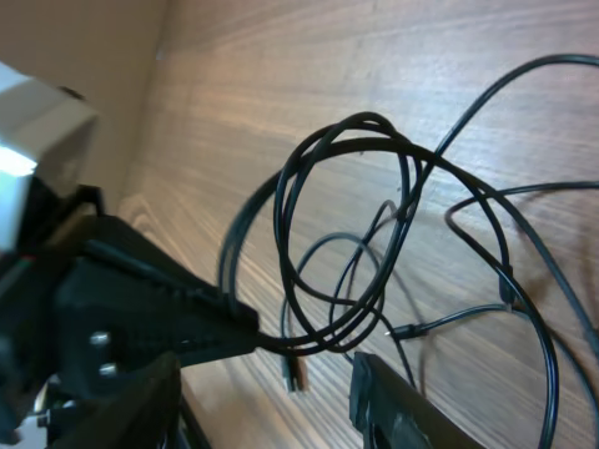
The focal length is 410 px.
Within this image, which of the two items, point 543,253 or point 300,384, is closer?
point 543,253

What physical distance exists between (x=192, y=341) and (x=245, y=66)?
433mm

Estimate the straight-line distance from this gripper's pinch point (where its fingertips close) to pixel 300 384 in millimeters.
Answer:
280

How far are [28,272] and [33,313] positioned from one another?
17 millimetres

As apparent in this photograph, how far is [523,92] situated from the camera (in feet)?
0.803

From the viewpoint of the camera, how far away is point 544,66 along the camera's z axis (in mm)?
238

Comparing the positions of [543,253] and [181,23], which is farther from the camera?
[181,23]

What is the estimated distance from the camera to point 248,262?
44.1 cm

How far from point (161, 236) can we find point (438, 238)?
500 mm

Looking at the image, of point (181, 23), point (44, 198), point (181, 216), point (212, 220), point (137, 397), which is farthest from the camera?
point (181, 23)

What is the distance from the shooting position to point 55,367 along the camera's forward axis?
15.1 centimetres

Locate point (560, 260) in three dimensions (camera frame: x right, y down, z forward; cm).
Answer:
(13.5, 1.8, 21.8)

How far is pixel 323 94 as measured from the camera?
0.386 metres

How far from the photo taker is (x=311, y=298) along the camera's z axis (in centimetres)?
35.6

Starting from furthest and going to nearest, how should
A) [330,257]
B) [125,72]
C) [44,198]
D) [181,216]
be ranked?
[125,72] → [181,216] → [330,257] → [44,198]

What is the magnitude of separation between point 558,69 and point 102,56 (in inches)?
31.67

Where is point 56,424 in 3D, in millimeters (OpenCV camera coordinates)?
(-237, 196, 376)

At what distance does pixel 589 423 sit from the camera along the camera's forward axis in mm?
199

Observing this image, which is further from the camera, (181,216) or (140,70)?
(140,70)

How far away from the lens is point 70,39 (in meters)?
0.741

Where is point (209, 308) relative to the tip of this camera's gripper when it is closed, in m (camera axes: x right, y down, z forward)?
(-0.029, -0.001, 0.065)

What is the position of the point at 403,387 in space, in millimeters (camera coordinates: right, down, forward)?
(19, 30, 76)

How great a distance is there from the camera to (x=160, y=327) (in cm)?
15.2

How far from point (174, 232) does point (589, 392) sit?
0.536 meters

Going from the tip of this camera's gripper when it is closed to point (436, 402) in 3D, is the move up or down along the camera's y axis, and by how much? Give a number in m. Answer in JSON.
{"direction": "down", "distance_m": 0.076}

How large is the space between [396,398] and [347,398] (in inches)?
10.29

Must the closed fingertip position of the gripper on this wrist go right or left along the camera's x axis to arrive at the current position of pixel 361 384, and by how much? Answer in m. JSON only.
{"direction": "right", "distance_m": 0.021}
